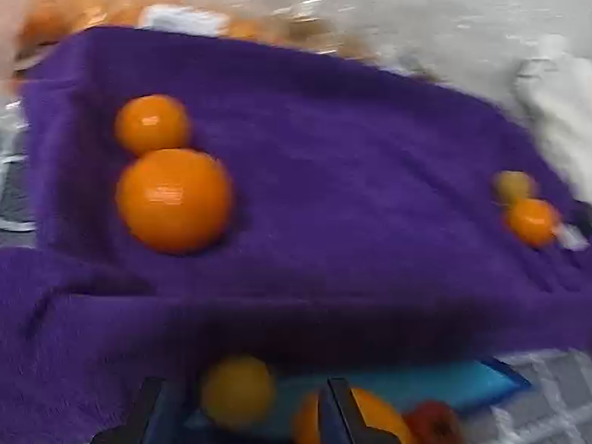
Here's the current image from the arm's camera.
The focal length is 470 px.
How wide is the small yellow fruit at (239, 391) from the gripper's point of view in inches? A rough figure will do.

Roughly 1 inch.

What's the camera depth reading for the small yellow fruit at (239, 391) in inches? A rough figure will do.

Roughly 5 inches.

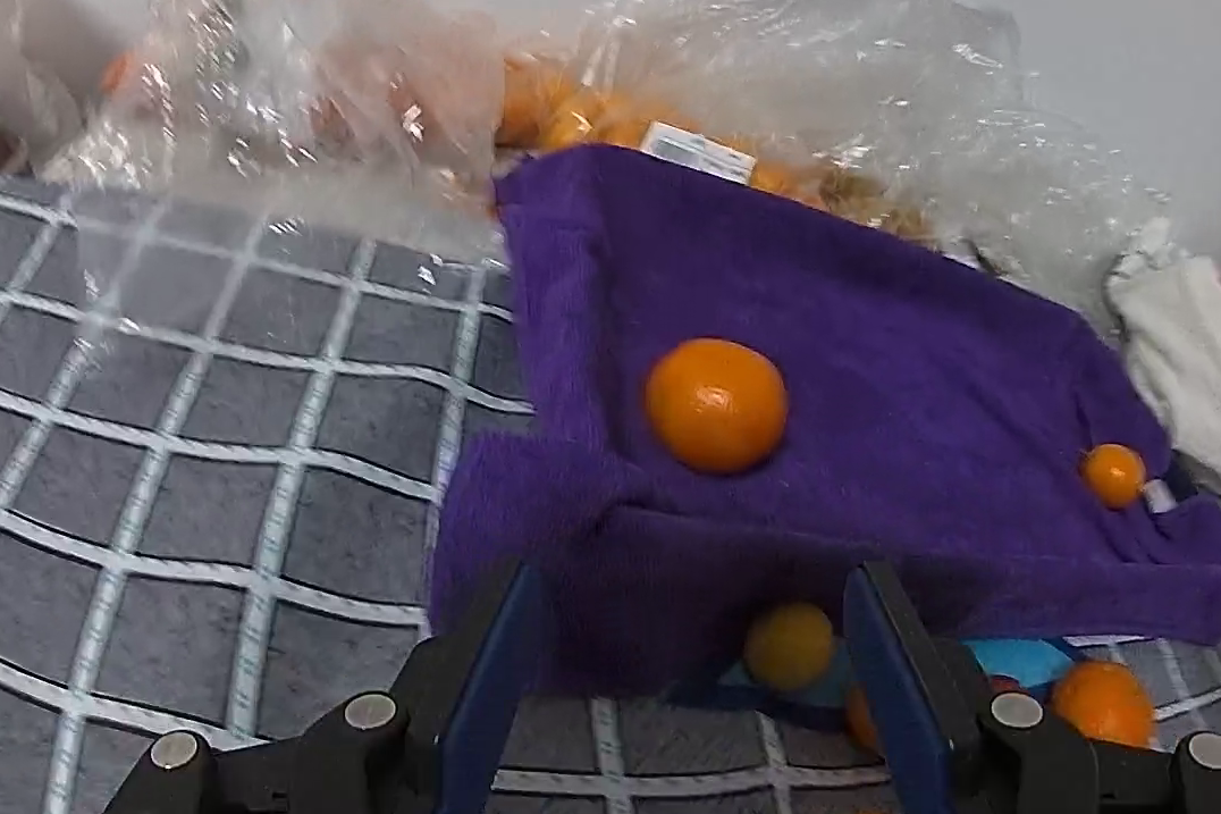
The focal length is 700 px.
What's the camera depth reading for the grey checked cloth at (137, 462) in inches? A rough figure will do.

Roughly 6 inches.

